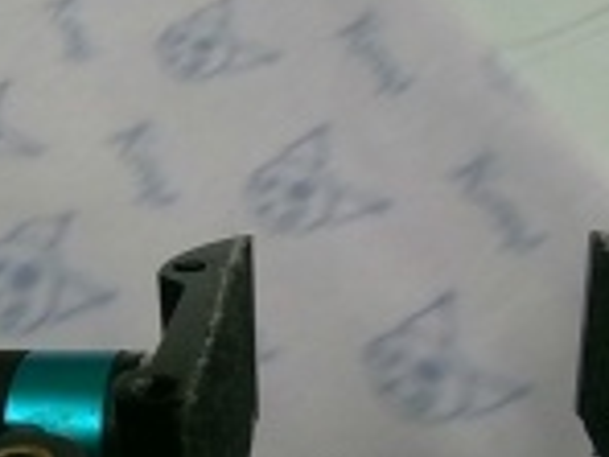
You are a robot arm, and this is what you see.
is the spot at pixel (372, 39) further away than 6 in from cam
1. Yes
2. No
1
Depth reading at the spot at pixel (430, 265)?
1. 10.9 in
2. 7.2 in
2
What's the camera depth reading for the spot at pixel (220, 232)?
1. 1.8 in
2. 7.6 in
3. 3.7 in
2
Give an estimate of the distance between the spot at pixel (454, 150) and the spot at pixel (454, 232).
1. 0.9 in
2. 0.2 in
3. 0.4 in
4. 0.1 in
1
The spot at pixel (454, 150) — depth?
1. 7.8 in
2. 4.3 in
3. 14.2 in
1
